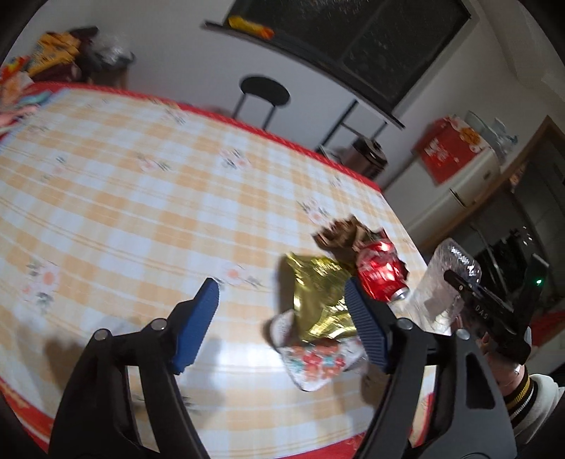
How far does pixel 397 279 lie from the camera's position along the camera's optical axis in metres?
0.293

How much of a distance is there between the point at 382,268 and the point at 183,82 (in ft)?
4.206

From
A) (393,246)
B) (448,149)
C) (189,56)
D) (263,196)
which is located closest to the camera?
(393,246)

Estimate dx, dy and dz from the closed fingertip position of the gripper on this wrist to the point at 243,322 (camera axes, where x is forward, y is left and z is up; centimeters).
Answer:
(9.8, 4.4, -7.6)

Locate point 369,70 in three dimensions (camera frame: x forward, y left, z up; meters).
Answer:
(1.169, -0.618, 1.113)

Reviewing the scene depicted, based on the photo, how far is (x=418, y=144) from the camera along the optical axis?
1.555 meters

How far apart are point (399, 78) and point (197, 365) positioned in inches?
76.52

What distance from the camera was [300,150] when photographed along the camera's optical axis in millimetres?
553

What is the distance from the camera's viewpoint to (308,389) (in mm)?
206

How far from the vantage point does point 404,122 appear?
55.31 inches

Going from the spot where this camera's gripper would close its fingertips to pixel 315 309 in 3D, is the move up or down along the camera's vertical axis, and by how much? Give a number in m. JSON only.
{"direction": "down", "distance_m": 0.059}

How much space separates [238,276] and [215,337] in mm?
84

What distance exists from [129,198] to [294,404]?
13.11 inches

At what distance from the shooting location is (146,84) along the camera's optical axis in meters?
0.848

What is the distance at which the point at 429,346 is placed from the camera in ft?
0.199

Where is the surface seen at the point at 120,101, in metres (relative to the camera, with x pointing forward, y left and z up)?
(0.339, 0.380, 0.291)

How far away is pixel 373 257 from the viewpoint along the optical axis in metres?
0.296

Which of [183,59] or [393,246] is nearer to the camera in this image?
[393,246]

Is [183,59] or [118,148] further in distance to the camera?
[183,59]

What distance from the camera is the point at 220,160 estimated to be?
377 mm

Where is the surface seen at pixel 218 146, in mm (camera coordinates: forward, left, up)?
(398, 128, 158)

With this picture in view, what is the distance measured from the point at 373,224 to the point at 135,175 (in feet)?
1.692

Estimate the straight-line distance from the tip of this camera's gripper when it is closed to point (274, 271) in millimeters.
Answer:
165

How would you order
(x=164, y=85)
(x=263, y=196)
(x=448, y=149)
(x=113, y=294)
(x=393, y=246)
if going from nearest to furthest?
(x=113, y=294) → (x=393, y=246) → (x=263, y=196) → (x=164, y=85) → (x=448, y=149)

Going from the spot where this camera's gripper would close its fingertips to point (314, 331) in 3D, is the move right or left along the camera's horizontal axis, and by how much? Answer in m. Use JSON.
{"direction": "right", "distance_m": 0.034}

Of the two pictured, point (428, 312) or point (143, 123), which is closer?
point (428, 312)

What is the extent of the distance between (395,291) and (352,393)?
0.523 ft
